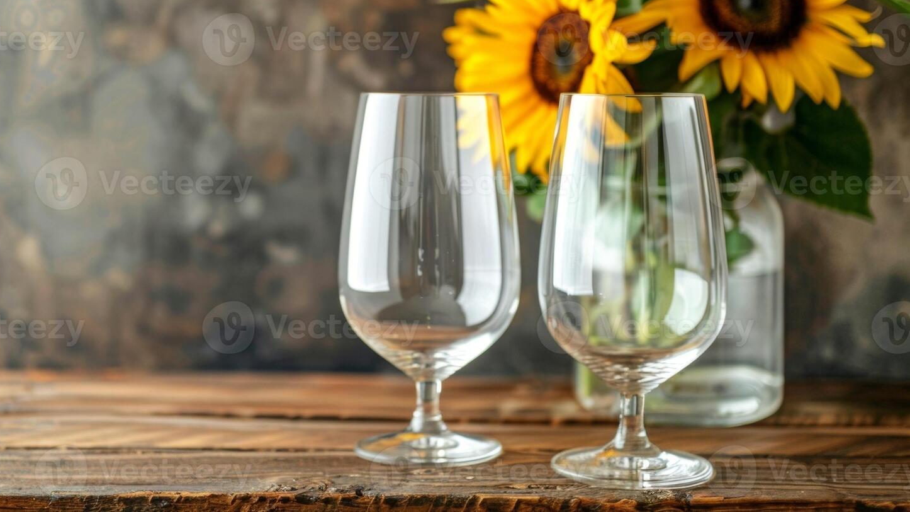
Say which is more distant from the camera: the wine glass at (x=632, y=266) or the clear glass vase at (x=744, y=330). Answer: The clear glass vase.
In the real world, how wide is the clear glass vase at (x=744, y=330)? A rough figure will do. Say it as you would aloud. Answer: One hundred thirteen millimetres.
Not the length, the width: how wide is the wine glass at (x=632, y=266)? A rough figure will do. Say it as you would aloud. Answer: Eighty-seven millimetres.
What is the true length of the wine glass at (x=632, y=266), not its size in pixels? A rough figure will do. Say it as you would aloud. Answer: One hundred eighty-four millimetres.
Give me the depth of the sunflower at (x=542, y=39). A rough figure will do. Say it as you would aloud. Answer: Eight hundred fifty-eight millimetres.
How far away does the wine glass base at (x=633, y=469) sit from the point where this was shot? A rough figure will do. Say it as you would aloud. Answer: Seven hundred seventy-two millimetres.
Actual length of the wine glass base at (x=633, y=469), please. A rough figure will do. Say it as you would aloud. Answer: Seventy-eight millimetres.
